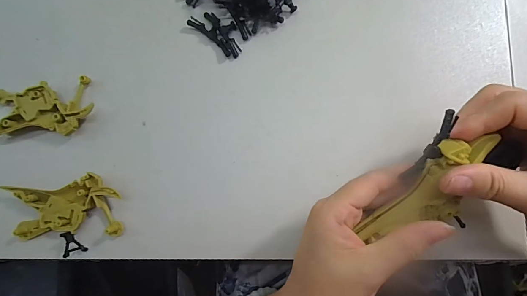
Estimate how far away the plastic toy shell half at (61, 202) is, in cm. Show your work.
Opposite edges: (13, 230), (123, 226)
True size ≈ 9.3 cm
Apparent size = √((123 − 13)² + (230 − 226)²) = 110 px
Focal length ≈ 290 px
Depth = focal length × true size / apparent size = 290 × 9.3 / 110 = 24.5 cm
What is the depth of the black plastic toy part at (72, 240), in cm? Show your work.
Opposite edges: (62, 257), (88, 248)
True size ≈ 2.3 cm
Apparent size = √((88 − 62)² + (257 − 248)²) = 28 px
Depth = focal length × true size / apparent size = 290 × 2.3 / 28 = 23.8 cm
